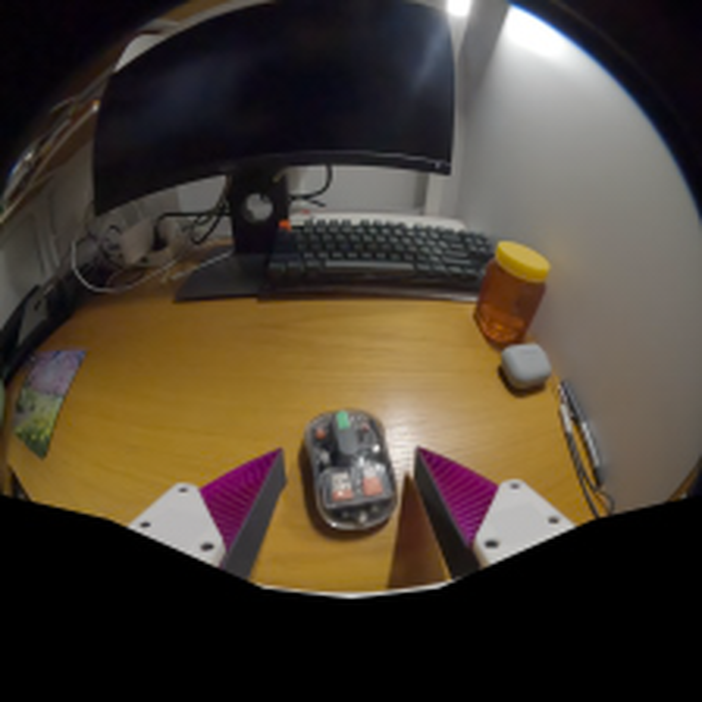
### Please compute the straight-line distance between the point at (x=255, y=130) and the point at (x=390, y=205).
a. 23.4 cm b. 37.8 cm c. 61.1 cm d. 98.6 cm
b. 37.8 cm

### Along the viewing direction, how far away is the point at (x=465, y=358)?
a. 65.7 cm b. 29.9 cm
b. 29.9 cm

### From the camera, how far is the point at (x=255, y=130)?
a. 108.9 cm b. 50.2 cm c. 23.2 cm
c. 23.2 cm

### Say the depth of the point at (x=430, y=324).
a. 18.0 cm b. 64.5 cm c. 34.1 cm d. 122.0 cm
c. 34.1 cm

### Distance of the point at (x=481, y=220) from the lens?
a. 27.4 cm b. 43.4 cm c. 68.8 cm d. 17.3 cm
b. 43.4 cm

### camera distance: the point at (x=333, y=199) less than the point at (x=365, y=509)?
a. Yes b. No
b. No

